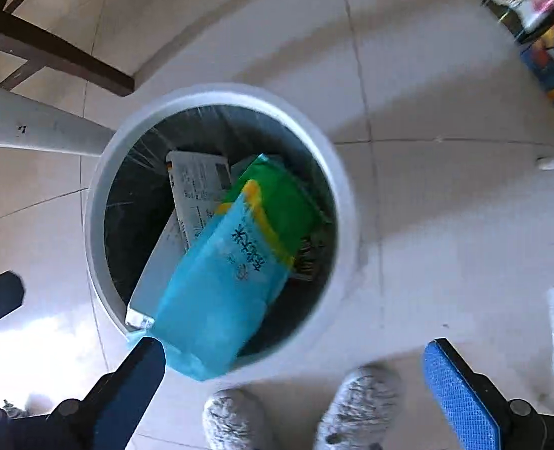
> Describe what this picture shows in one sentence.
A round bin on a tiled floor holds a blue and green plastic packet and some white boxes, with gripper fingers at the image edges and a pair of grey shoes at the bottom.
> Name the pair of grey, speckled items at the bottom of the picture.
A pair of shoes or slippers
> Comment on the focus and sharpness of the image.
The image is somewhat soft and blurry, especially toward the right side.
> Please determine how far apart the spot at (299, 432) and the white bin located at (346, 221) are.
19.4 inches.
